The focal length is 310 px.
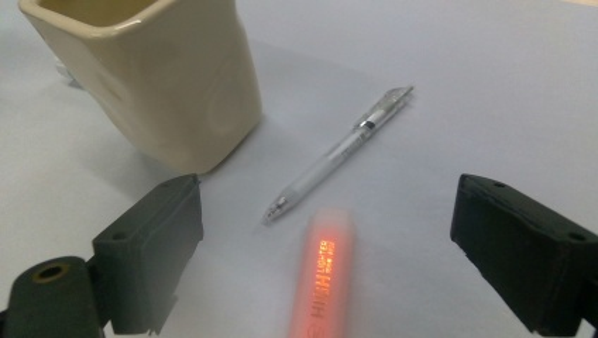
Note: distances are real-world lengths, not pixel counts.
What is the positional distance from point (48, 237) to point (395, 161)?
0.225 meters

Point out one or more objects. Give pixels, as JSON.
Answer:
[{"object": "clear pen", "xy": [337, 152]}]

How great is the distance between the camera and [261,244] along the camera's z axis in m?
0.175

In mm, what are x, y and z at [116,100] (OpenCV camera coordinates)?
(-91, -35, 153)

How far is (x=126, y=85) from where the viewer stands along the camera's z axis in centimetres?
13.5

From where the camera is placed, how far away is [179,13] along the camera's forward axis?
0.429ft

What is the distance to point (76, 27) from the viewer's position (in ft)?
0.397

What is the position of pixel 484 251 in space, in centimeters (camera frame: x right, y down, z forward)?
(5.1, 2.2, 8.3)

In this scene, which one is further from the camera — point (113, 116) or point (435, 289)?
point (113, 116)

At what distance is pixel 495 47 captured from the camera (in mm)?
256

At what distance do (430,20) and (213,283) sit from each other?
0.961ft

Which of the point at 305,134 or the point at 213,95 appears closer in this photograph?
the point at 213,95

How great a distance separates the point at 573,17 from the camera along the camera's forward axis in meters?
0.268

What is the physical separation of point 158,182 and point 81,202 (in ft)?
0.172

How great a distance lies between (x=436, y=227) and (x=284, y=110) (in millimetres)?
134

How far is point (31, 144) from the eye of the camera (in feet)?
0.787

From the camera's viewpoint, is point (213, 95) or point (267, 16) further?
point (267, 16)

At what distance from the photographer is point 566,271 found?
0.061m
